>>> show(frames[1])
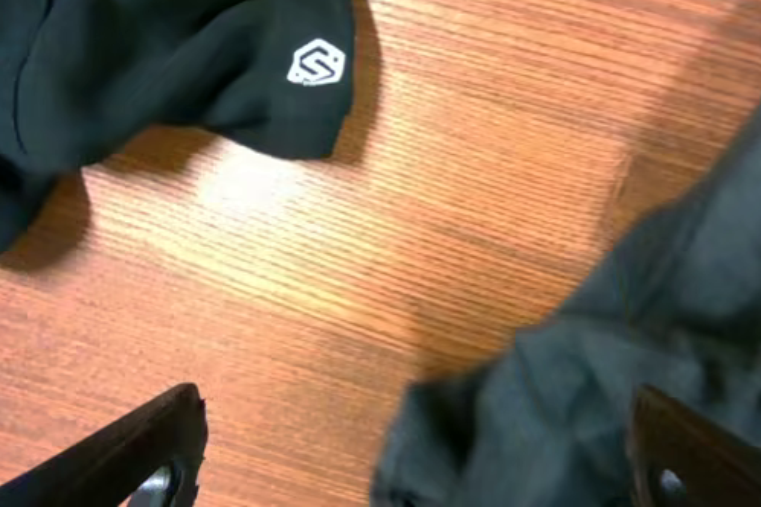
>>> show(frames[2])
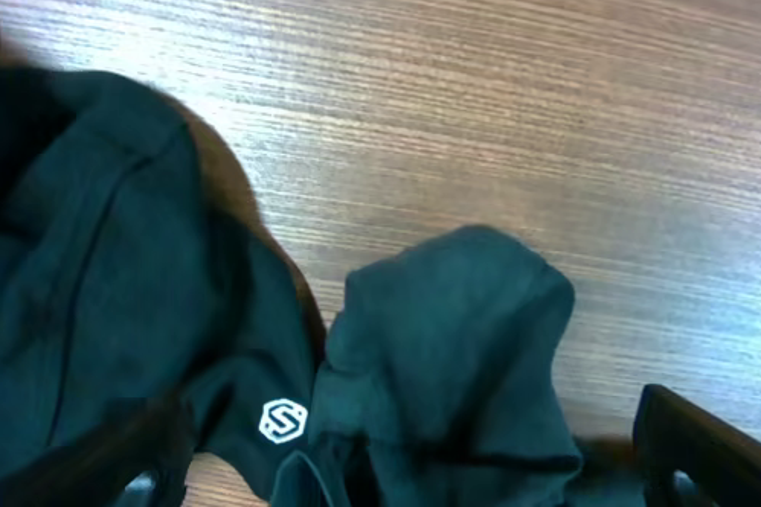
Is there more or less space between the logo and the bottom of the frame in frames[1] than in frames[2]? More.
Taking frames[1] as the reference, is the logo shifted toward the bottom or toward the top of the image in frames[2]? Toward the bottom.
